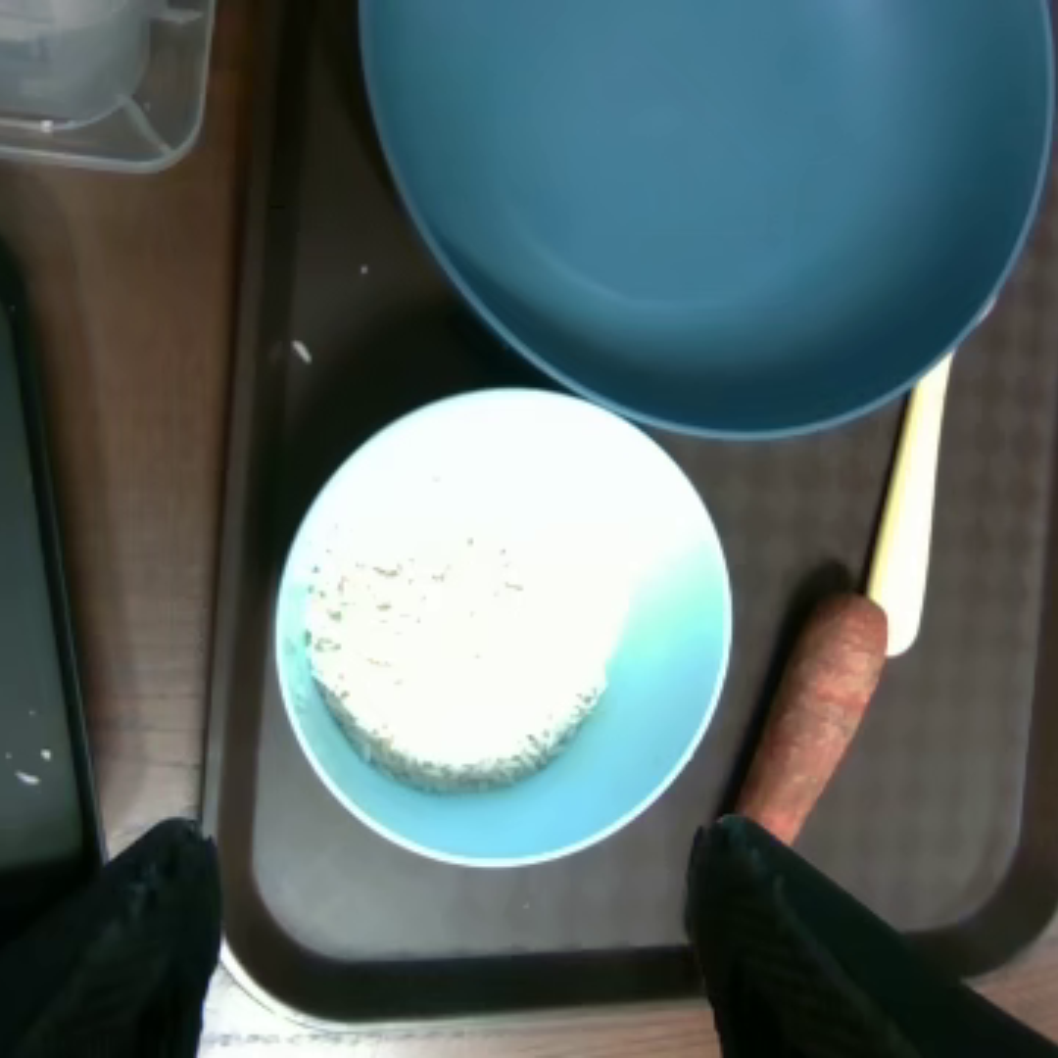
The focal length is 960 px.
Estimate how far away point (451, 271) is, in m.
0.23
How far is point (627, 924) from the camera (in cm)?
30.0
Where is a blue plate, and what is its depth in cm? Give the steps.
Position in the image: (718, 180)
Edge pixels: (415, 218), (1030, 218)
Apparent size = 1030 - 415 = 615 px
True size ≈ 17.3 cm
Depth = focal length · true size / apparent size = 960 · 17.3 / 615 = 27.0 cm
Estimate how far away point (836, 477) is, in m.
0.31
